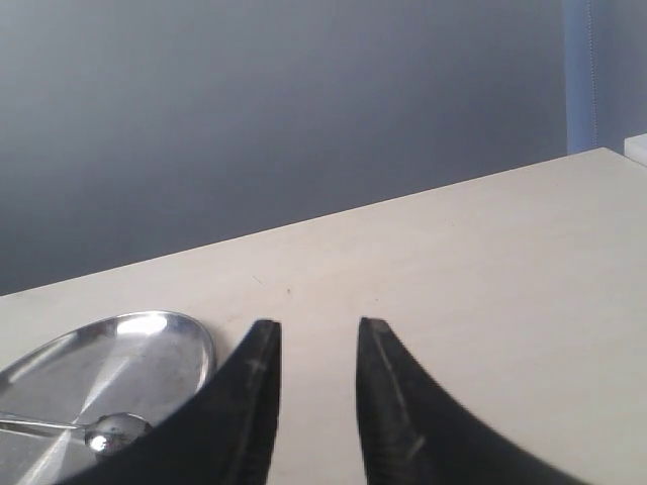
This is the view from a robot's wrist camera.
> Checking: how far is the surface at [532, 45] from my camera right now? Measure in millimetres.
833
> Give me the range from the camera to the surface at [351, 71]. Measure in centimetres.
84.8
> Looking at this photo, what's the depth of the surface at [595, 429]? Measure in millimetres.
314
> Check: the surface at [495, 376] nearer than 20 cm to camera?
No.
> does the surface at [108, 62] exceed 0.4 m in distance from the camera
Yes.
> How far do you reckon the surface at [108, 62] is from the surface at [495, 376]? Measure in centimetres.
77.5
